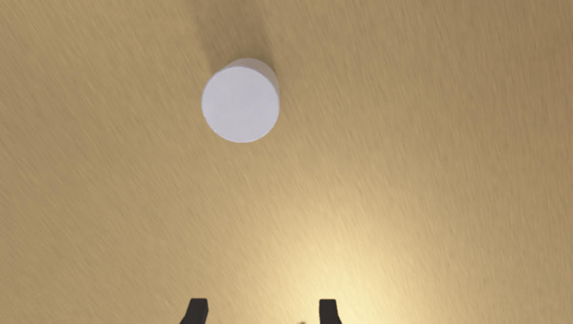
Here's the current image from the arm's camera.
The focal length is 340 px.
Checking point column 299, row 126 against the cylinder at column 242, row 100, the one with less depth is the cylinder at column 242, row 100.
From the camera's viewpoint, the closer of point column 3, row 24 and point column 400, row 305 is point column 3, row 24.
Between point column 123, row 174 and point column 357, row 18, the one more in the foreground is point column 357, row 18.
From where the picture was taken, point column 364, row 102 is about 25.4 centimeters away.
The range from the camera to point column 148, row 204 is 28.1 centimeters.
